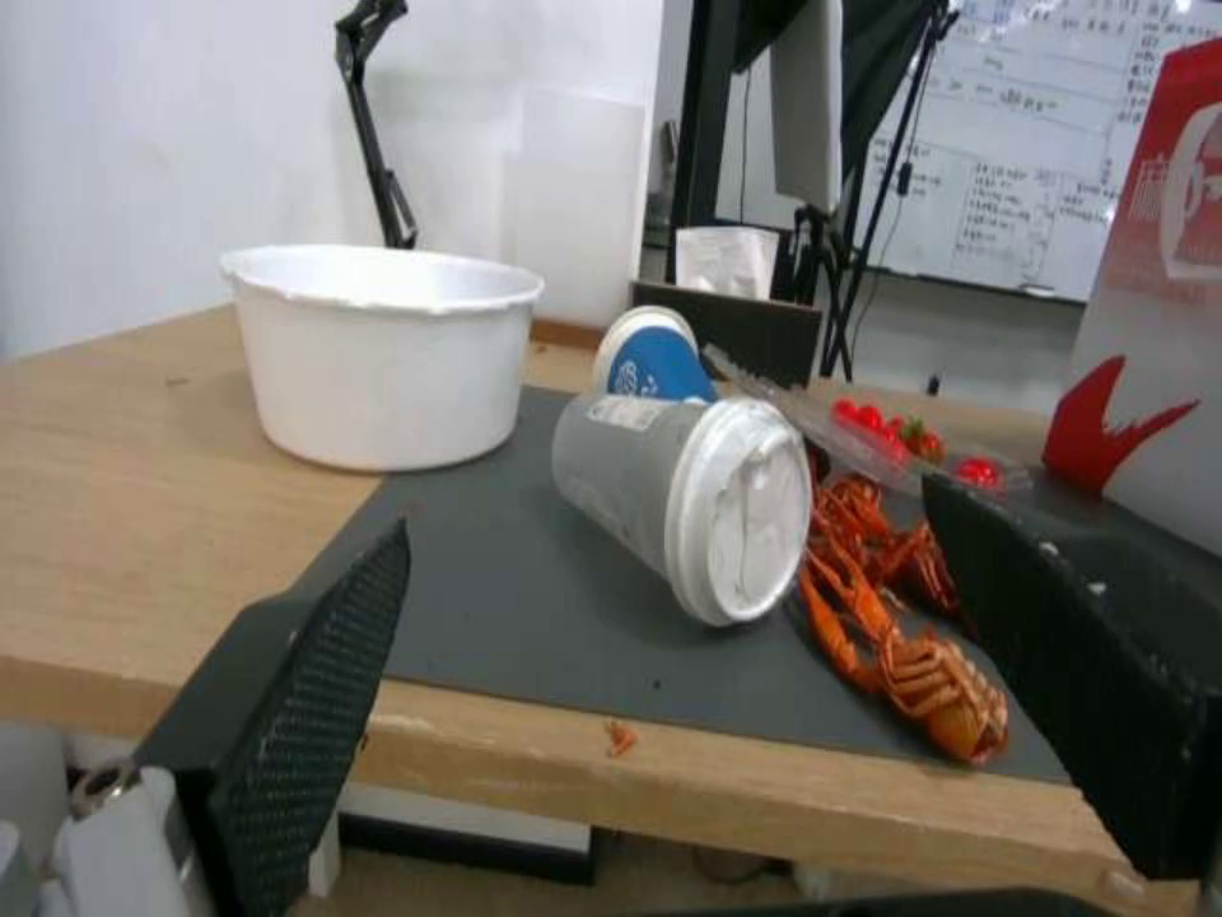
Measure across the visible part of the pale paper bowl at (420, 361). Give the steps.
Real size ≈ 18.7 cm
Edge pixels: (244, 351), (522, 368)
Apparent size = √((522 − 244)² + (368 − 351)²) = 279 px
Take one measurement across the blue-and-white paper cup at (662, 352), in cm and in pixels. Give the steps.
Real size ≈ 8.0 cm
Edge pixels: (598, 346), (701, 356)
Apparent size = √((701 − 598)² + (356 − 346)²) = 103 px
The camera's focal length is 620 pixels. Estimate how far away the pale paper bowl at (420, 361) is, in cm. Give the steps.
Depth = focal length × real size ÷ apparent size = 620 × 18.7 ÷ 279 = 41.6 cm
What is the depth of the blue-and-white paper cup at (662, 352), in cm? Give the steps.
Depth = focal length × real size ÷ apparent size = 620 × 8.0 ÷ 103 = 48.2 cm
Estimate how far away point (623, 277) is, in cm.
80.6
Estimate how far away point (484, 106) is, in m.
0.806
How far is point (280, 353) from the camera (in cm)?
39.1
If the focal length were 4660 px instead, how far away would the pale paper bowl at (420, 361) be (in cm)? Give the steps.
Depth = focal length × real size ÷ apparent size = 4660 × 18.7 ÷ 279 = 312.3 cm
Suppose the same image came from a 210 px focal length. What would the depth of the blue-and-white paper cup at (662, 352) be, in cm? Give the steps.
Depth = focal length × real size ÷ apparent size = 210 × 8.0 ÷ 103 = 16.3 cm
